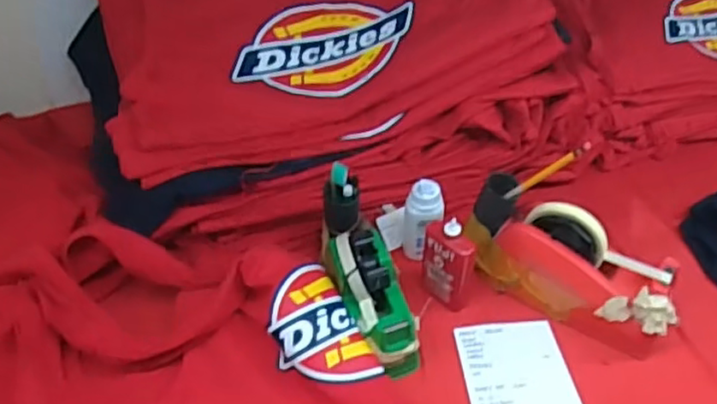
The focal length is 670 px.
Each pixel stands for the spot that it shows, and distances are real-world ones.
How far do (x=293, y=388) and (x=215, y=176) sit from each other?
0.25 metres

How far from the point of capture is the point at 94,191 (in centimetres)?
81.9

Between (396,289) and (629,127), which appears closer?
(396,289)

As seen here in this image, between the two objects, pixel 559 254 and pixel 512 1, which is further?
pixel 512 1

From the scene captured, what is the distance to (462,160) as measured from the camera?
820mm

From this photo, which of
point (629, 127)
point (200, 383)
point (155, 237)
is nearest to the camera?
point (200, 383)

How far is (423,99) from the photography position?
0.80m

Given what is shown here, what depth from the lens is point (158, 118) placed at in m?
0.73

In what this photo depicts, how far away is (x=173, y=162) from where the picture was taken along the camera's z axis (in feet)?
2.38

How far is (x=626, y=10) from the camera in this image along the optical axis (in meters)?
0.97

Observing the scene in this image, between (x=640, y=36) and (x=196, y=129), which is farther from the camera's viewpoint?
(x=640, y=36)

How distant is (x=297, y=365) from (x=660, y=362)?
0.38m

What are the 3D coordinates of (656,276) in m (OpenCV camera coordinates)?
(0.301, 0.076, 0.673)

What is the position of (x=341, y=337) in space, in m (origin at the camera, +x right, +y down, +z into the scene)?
(-0.016, 0.133, 0.652)

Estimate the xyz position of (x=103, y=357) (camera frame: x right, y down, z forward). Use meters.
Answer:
(-0.257, 0.157, 0.673)

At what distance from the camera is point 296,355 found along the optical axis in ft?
2.12

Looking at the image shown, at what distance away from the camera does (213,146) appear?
0.75 metres

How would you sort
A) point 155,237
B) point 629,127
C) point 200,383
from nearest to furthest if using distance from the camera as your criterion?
point 200,383 < point 155,237 < point 629,127

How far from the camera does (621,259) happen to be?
0.69 metres

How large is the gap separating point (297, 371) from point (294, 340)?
34mm

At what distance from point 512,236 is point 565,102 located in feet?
0.62

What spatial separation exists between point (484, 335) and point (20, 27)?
783 mm

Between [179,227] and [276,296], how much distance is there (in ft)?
0.56
